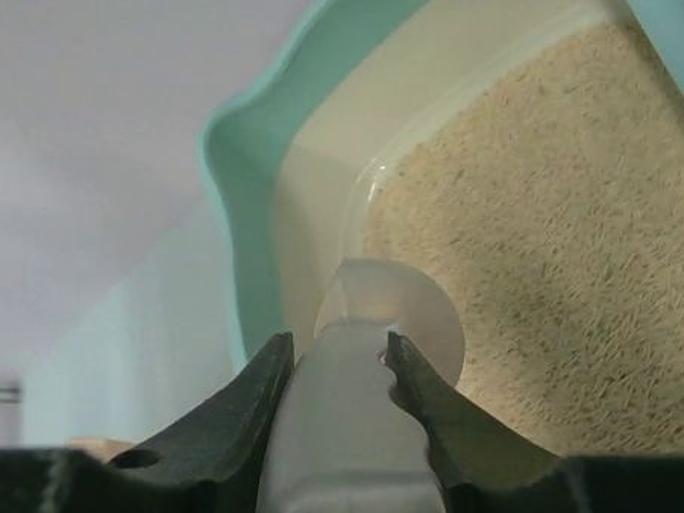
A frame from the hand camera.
estimated depth of the point at 478,298 = 16 inches.
the point at 241,319 z-depth = 14 inches.
the point at 76,94 distance to camera = 22 inches.
the point at 225,436 depth estimate = 3 inches.
distant one of the point at 596,146, the point at 93,53 = The point at 93,53.
the point at 281,349 camera range = 5 inches.
